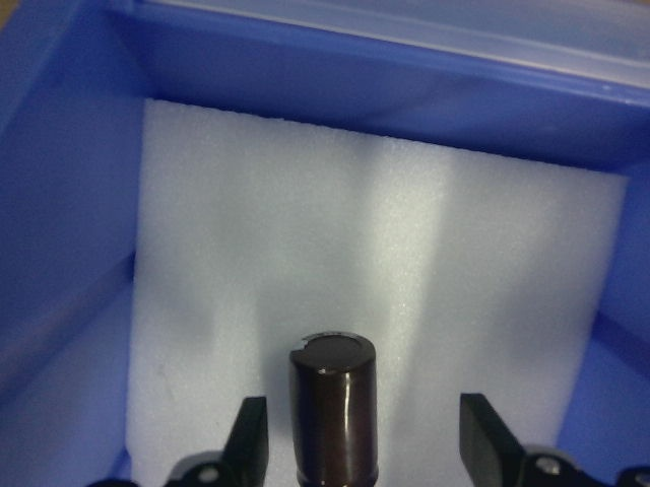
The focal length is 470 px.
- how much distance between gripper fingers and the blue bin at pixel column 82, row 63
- Around 13.5 centimeters
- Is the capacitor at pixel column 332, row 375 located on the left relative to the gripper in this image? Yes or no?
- Yes
